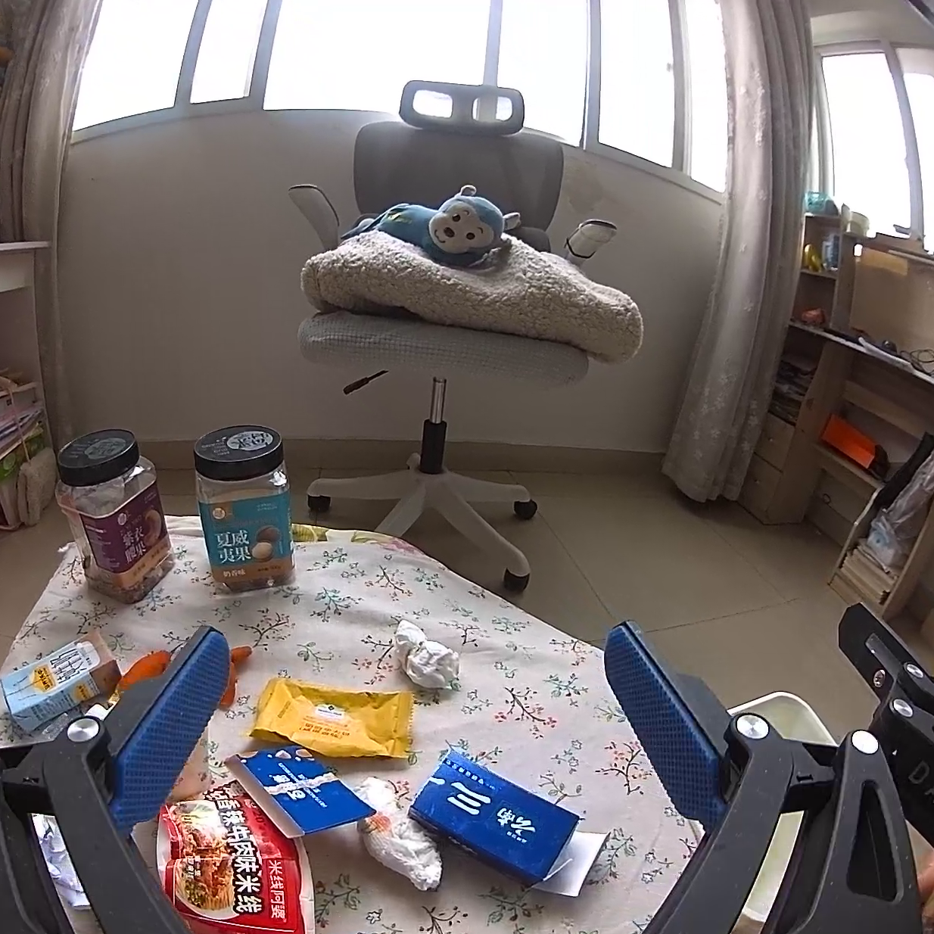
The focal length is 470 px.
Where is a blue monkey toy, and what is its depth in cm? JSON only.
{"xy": [449, 226], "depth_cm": 64.3}
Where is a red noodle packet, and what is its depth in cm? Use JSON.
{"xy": [238, 878], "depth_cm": 18.3}
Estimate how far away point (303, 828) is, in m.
0.21
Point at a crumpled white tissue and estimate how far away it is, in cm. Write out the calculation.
Position in the image: (424, 655)
Endpoints: (393, 640), (455, 681)
Size in pixels = sqrt((455 - 393)^2 + (681 - 640)^2) = 74 px
True size ≈ 6.6 cm
Distance = focal length * true size / size in pixels = 470 * 6.6 / 74 = 41.9 cm
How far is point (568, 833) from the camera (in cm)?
23.3
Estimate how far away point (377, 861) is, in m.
0.24
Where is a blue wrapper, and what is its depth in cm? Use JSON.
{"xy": [306, 788], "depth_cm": 25.0}
